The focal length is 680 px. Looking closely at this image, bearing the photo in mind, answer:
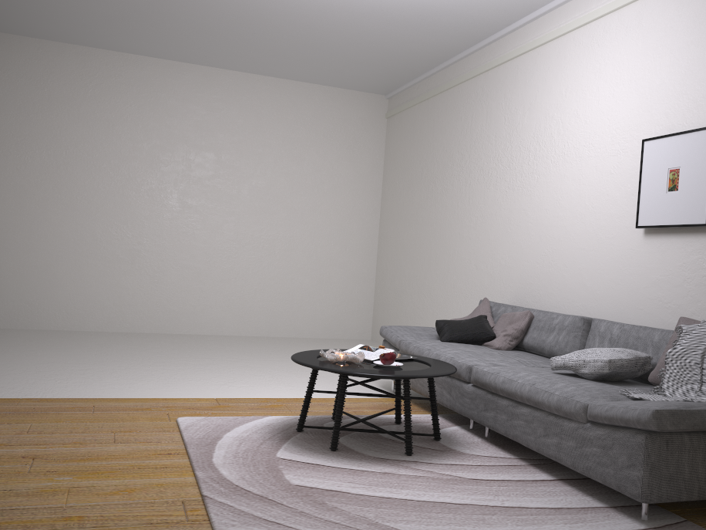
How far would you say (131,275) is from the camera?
26.2 ft

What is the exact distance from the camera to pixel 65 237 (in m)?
7.77

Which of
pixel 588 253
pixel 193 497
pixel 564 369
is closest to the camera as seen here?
pixel 193 497

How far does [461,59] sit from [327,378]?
357cm

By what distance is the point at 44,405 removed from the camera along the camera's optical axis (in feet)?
13.6

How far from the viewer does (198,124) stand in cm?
820

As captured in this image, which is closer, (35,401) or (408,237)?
(35,401)

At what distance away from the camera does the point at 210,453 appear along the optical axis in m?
3.36

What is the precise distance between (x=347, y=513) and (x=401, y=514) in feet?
0.71

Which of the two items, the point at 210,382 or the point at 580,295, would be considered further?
the point at 210,382

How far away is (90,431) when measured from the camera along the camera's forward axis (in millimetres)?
3644

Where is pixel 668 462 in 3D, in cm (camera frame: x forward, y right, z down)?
(276, 129, 81)

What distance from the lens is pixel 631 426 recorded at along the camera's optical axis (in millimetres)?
2801

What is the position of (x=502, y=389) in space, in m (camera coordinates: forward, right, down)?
(3.72, 0.82, 0.68)

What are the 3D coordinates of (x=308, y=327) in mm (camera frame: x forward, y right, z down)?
(8712, -564, 795)

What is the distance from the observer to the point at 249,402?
4627 millimetres

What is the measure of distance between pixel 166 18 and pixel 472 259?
375 centimetres

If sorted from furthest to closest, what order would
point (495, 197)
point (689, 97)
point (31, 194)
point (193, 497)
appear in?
point (31, 194) > point (495, 197) > point (689, 97) > point (193, 497)

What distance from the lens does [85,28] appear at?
23.4 ft

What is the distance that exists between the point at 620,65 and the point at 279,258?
491 cm

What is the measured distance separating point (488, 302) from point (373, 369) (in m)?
2.15

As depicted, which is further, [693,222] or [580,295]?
[580,295]

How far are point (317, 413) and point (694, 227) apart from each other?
2582 mm
